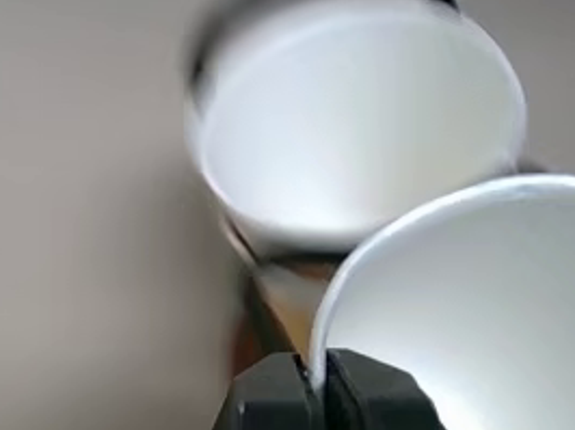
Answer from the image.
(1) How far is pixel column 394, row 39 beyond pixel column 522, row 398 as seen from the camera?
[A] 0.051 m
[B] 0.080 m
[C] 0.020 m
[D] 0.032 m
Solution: B
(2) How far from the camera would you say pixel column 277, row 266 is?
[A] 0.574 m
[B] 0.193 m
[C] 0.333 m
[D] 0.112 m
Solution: B
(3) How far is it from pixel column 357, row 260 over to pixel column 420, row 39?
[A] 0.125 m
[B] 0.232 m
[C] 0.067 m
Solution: A
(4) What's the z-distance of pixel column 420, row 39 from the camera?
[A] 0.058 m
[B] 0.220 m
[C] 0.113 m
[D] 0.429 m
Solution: B
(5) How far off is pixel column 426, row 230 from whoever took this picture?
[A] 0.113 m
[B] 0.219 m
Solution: A
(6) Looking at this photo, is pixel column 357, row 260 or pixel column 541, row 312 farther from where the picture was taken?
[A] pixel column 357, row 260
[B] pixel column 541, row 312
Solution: B
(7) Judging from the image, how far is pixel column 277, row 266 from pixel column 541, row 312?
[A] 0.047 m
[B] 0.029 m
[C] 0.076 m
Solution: C
